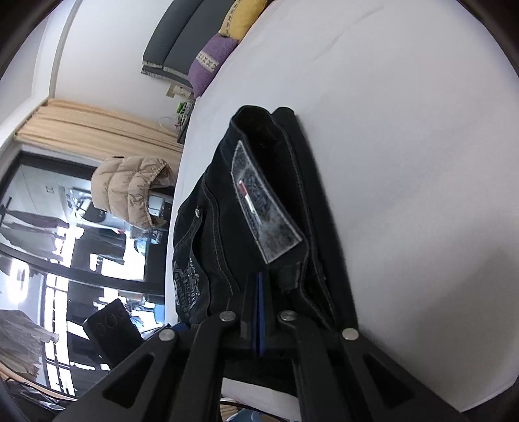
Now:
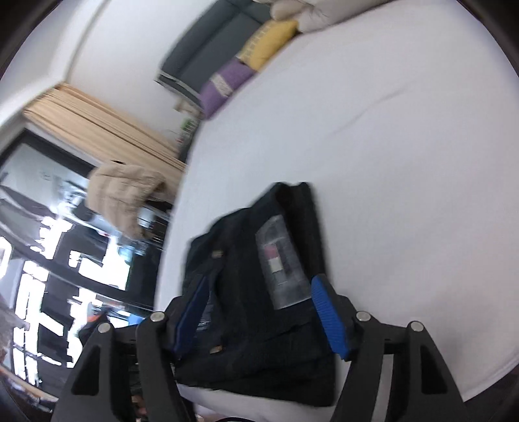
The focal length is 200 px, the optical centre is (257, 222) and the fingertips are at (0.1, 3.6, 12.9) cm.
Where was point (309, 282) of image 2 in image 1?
[293, 219]
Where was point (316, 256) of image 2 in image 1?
[300, 186]
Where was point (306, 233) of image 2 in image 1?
[286, 161]
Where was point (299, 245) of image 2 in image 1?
[274, 175]
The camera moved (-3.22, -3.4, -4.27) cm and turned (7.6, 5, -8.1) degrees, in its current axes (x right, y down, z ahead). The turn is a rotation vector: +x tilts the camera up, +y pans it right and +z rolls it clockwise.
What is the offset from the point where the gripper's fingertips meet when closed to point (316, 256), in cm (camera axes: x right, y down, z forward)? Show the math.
In image 1: (300, 186)
Lens distortion: small
Corrected for the turn = (300, 186) rotated by (-7.6, -5, 8.1) degrees = (284, 218)
Parallax in y = 218 - 256 = -38 px
Pixels from centre = 218 - 222 = -4 px
Depth = (focal length × move down - pixels from centre × move ahead) / parallax = (200 × (-3.4) - (-4) × (-4.27)) / (-38) = (-680 - 17.08) / (-38) = -697.08 / (-38) = 18.3 cm
Right of the camera ≈ 5.6 cm
Down from the camera ≈ 3.2 cm
From the fingertips = (right, down, depth) - fingertips = (5.6, 3.2, 18.3) - (0.1, 3.6, 12.9) = (5.5, -0.4, 5.4) cm
Would the fingertips close on that exact spot? no
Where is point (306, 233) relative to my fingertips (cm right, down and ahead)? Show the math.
In image 1: (286, 161)
Lens distortion: small
Corrected for the turn = (286, 161) rotated by (-7.6, -5, 8.1) degrees = (274, 193)
Parallax in y = 193 - 233 = -40 px
Pixels from centre = 193 - 222 = -29 px
Depth = (focal length × move down - pixels from centre × move ahead) / parallax = (200 × (-3.4) - (-29) × (-4.27)) / (-40) = (-680 - 123.83) / (-40) = -803.83 / (-40) = 20.1 cm
Right of the camera = (x - centre x) × depth / focal length = (306 - 257) × 20.1 / 200 = 4.9 cm
Down from the camera = (y - centre y) × depth / focal length = (233 - 222) × 20.1 / 200 = 1.1 cm
From the fingertips = (right, down, depth) - fingertips = (4.9, 1.1, 20.1) - (0.1, 3.6, 12.9) = (4.8, -2.5, 7.2) cm
Would the fingertips close on that exact spot? no
